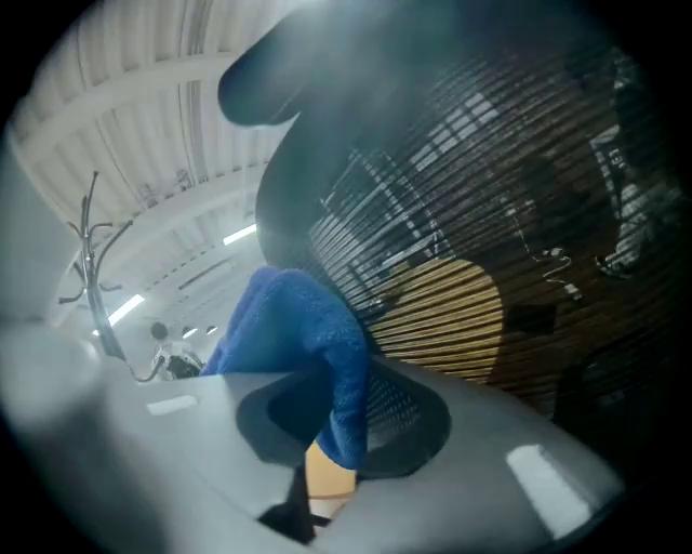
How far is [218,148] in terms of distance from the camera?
1.380 m

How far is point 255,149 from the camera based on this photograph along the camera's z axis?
1.798m

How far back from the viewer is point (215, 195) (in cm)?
174.0

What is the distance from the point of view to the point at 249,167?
2.012m

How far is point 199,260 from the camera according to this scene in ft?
9.787

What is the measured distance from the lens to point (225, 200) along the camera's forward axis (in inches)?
73.88

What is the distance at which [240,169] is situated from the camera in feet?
6.341
